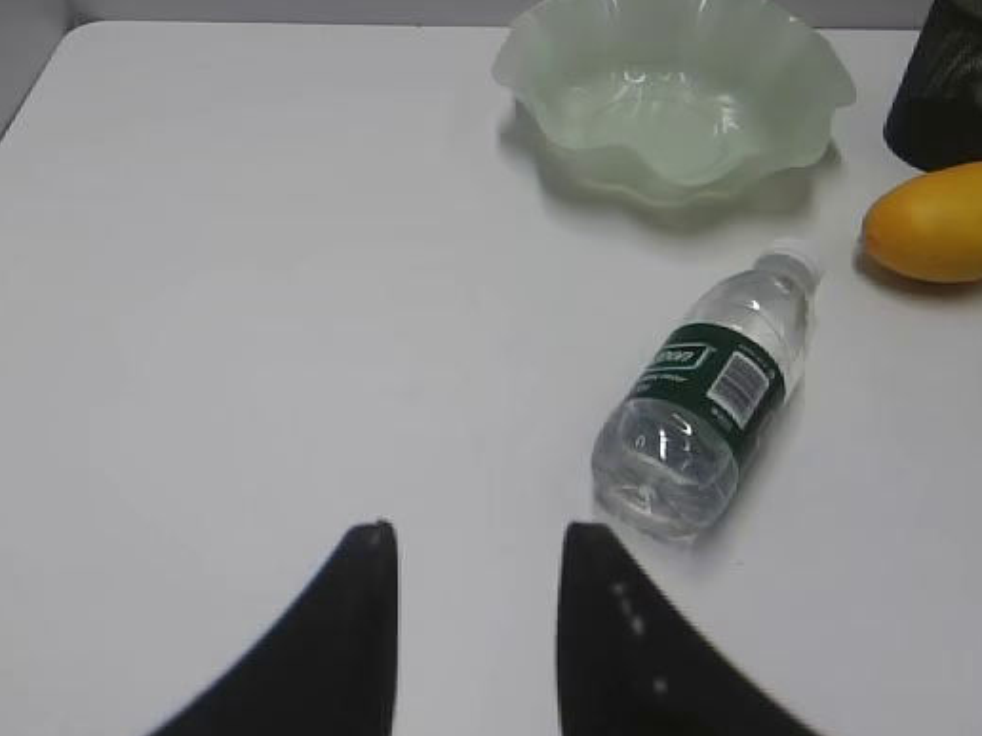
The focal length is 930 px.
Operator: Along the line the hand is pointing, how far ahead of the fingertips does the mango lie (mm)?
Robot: About 368 mm, forward only.
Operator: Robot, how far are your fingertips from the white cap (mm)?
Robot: The fingertips are 421 mm from the white cap.
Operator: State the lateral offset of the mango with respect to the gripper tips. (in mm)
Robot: My estimate is 249 mm to the right.
